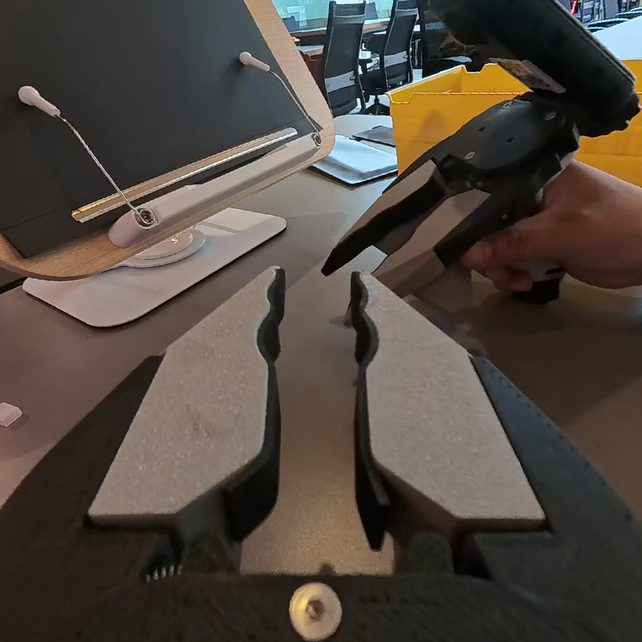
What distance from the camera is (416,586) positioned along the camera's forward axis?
5.3 cm

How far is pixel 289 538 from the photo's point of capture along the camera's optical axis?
0.18 m

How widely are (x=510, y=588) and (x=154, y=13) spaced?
396 mm

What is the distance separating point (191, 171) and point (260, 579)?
0.29 metres

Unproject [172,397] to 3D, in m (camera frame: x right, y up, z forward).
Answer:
(-0.029, -0.015, 0.084)

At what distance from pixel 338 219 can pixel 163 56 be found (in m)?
0.22

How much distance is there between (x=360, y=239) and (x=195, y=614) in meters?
0.26

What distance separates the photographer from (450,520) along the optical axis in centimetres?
6.4

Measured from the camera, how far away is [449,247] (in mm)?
219

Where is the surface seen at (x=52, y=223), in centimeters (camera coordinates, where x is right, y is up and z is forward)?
(-14.9, 5.5, 23.5)

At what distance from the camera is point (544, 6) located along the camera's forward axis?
0.19 metres

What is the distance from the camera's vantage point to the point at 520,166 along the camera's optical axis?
216 mm

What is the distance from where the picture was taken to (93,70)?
270 mm

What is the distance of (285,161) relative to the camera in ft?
1.13

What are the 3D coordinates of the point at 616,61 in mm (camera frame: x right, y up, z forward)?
(145, 128, 208)

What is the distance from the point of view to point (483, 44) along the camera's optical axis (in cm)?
20.7

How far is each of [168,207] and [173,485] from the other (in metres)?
0.23
